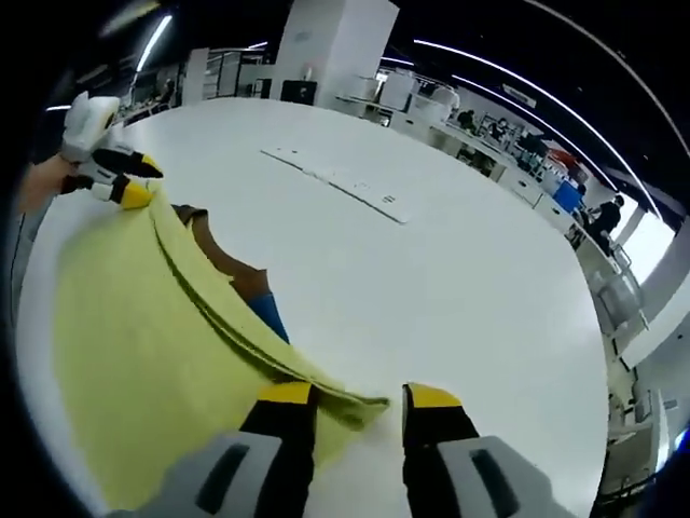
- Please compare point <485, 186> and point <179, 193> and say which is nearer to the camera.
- Point <179, 193>
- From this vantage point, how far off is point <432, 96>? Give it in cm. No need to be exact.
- 288 cm
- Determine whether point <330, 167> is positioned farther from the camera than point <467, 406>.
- Yes
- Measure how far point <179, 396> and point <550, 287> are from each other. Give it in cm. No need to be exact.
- 46 cm
